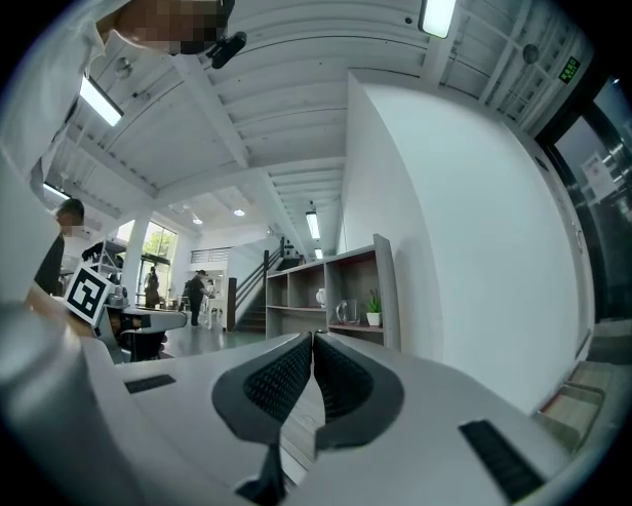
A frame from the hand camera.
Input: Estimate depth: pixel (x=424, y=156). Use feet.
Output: 1.6 feet.
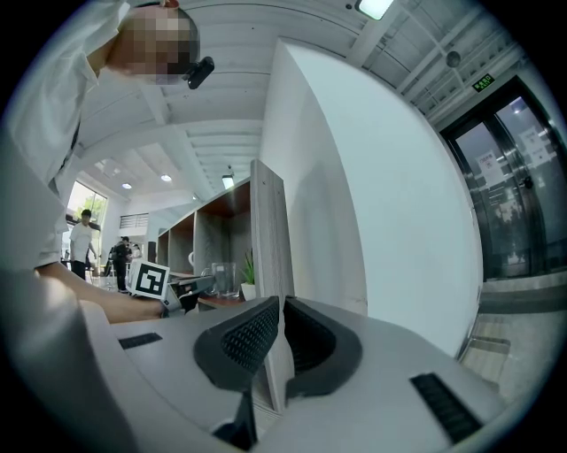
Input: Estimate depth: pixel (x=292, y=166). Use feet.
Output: 1.4 feet.
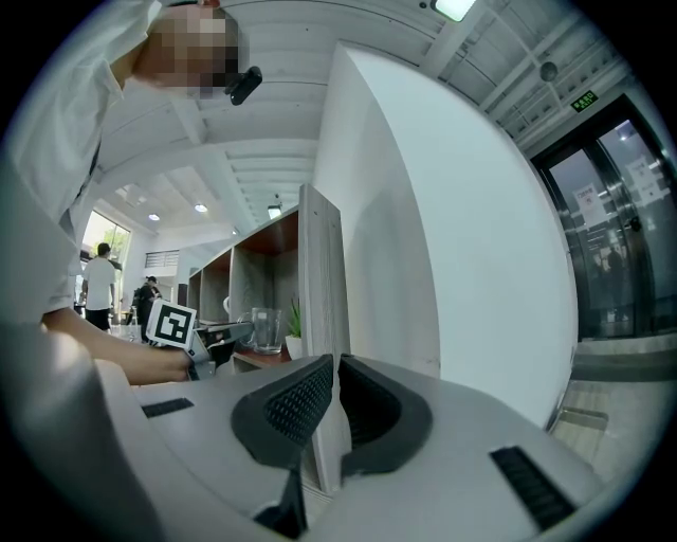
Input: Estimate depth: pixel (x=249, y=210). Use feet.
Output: 8.4 feet.
